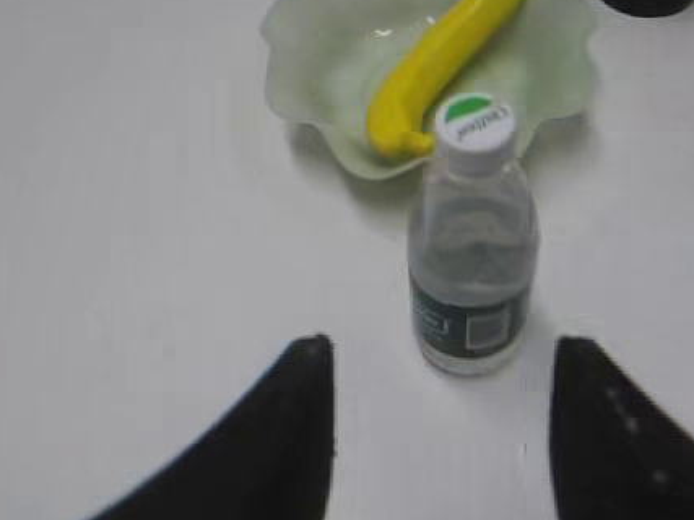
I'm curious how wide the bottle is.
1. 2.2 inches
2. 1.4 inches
1
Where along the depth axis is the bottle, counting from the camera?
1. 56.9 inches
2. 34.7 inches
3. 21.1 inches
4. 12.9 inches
4
